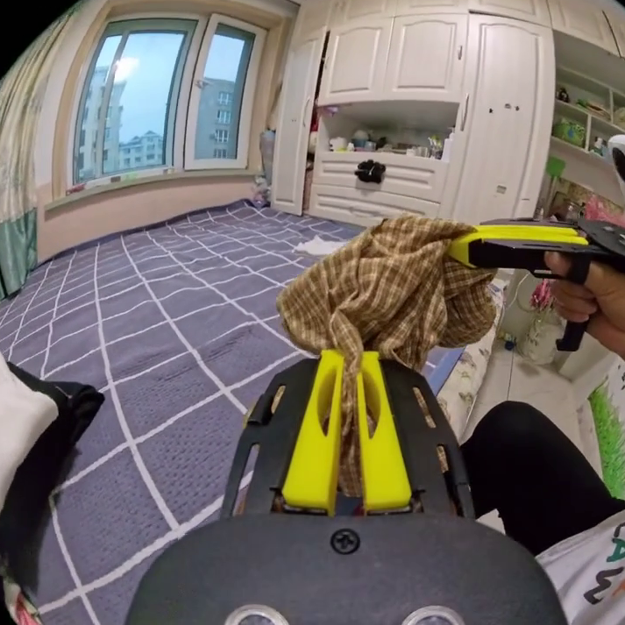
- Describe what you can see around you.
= I'm in a bedroom with a large bed covered in a dark bluish-grey spread with a white grid pattern. Yellow gripper jaws hold a brown checked cloth, and a person's hand is on a second gripper at the right. Behind the bed are a window showing buildings and a wall of pale cabinets.
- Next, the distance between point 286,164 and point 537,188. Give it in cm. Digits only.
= 163.6
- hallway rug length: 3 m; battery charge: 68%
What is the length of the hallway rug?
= 3 m
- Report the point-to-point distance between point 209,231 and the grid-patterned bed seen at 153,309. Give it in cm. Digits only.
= 100.0
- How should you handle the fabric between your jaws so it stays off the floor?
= Grip it firmly and keep it over the bed.
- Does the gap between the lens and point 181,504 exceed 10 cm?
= yes
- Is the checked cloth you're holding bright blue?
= No, it's brown and tan.
